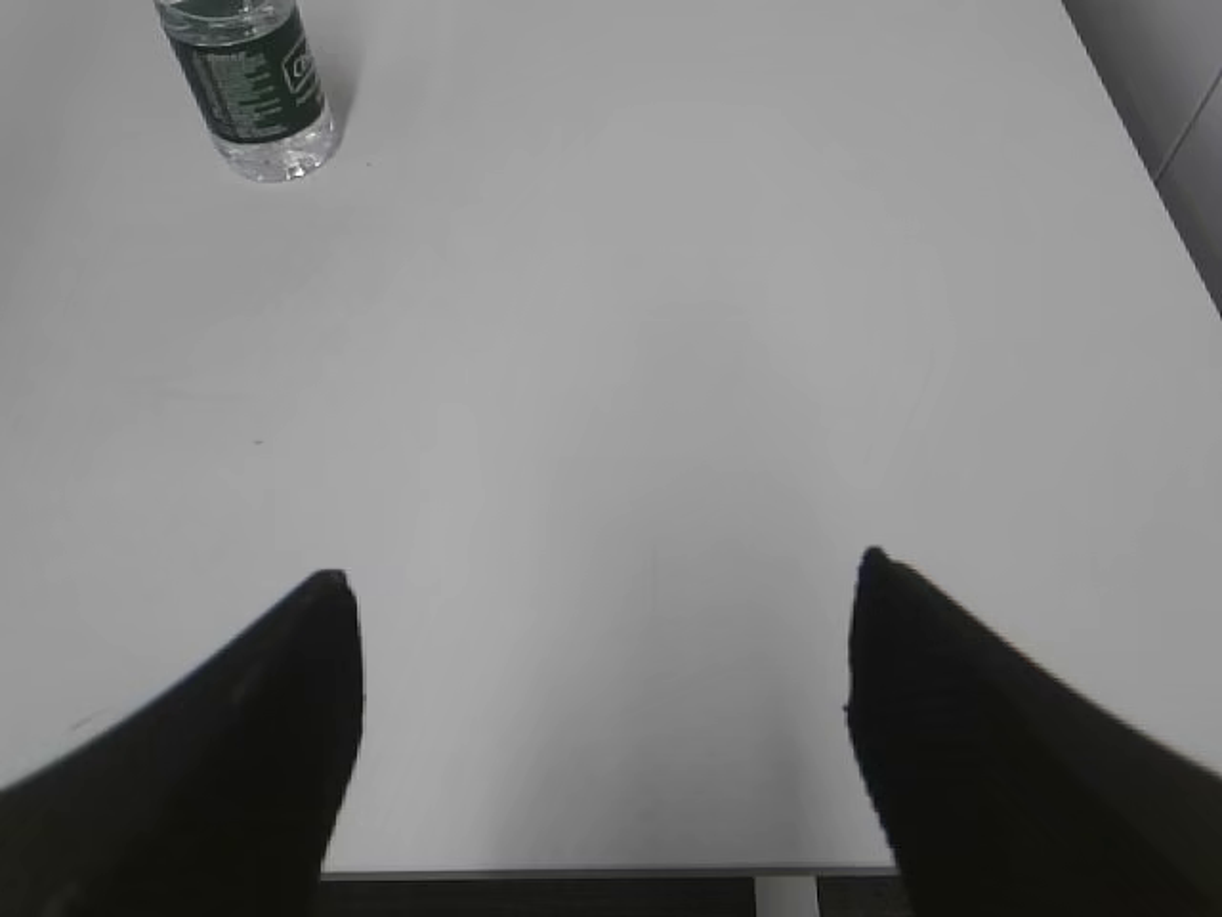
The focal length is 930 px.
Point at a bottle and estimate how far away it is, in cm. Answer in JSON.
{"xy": [251, 79], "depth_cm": 43.3}
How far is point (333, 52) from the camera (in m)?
0.55
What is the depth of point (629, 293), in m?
0.45
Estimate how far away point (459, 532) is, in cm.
37.1
